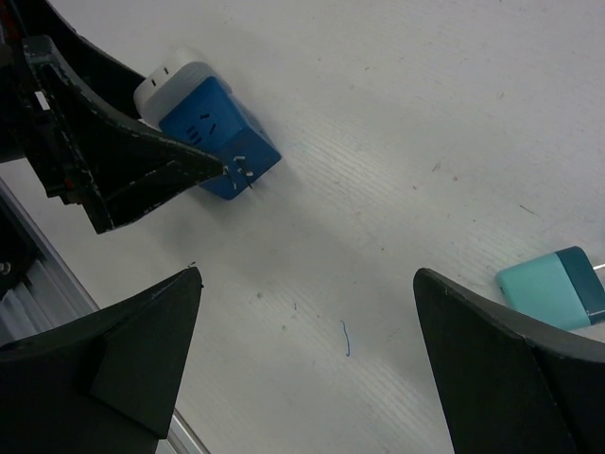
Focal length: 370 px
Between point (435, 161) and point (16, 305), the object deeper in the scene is point (16, 305).
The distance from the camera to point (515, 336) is 3.1 inches.
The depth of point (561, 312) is 7.6 inches.
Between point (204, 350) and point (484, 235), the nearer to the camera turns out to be point (484, 235).
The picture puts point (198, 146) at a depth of 10.3 inches.
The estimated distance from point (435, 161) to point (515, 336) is 7.8 inches.
